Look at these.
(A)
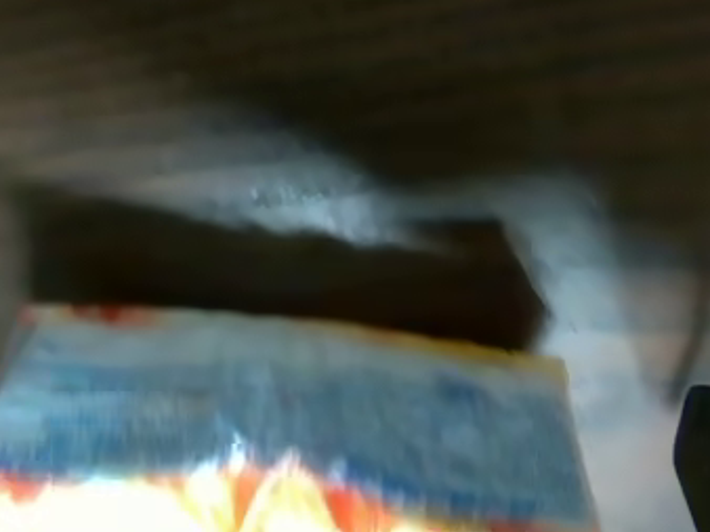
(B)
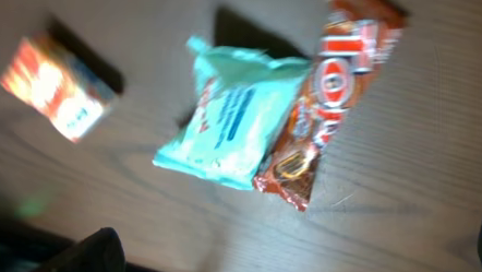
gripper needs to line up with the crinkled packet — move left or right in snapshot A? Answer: Left.
